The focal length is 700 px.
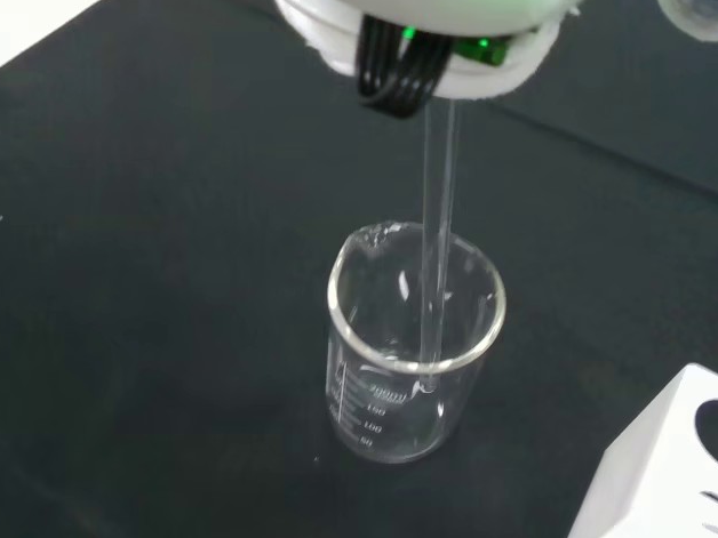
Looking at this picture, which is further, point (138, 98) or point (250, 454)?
point (138, 98)

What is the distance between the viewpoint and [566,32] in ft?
1.792

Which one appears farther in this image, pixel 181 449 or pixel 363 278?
pixel 181 449

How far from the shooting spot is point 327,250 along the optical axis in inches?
15.68

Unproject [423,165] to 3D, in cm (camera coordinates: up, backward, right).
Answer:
(6.7, -44.6, 4.1)

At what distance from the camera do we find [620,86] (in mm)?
510

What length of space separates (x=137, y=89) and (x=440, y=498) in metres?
0.326

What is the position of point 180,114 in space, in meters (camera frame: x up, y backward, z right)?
(0.100, -0.456, -0.116)

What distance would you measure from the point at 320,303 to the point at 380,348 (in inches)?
2.00

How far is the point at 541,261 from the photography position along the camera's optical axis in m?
0.406

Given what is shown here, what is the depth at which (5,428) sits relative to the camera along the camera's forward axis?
1.053ft

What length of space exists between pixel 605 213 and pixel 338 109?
0.185 metres

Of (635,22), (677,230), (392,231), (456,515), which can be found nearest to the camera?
(392,231)

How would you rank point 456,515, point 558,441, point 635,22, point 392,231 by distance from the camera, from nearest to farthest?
1. point 392,231
2. point 456,515
3. point 558,441
4. point 635,22

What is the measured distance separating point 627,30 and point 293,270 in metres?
0.353

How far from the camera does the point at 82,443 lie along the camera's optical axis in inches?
12.58

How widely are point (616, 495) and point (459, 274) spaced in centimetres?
10.2

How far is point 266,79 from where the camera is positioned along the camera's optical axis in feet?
1.589

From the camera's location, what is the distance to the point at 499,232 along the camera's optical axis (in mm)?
417

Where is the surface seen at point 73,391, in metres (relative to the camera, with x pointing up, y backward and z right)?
(-0.058, -0.334, -0.135)

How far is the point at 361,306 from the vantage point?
30.5cm

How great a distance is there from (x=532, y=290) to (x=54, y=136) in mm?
303

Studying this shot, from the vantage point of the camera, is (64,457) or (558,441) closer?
(64,457)
